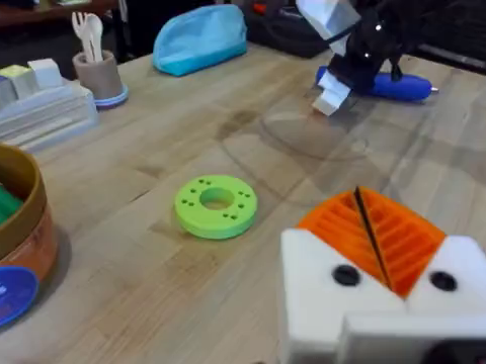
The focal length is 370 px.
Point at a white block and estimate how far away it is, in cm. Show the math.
Location: (45, 67)
Opposite edges: (41, 59), (50, 87)
Size in pixels = sqrt((50 - 41)^2 + (87 - 59)^2) = 29 px
True size: about 3.7 cm
Depth = focal length * true size / size in pixels = 370 * 3.7 / 29 = 47.2 cm
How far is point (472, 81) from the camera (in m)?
0.775
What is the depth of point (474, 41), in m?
1.507
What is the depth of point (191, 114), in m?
0.575
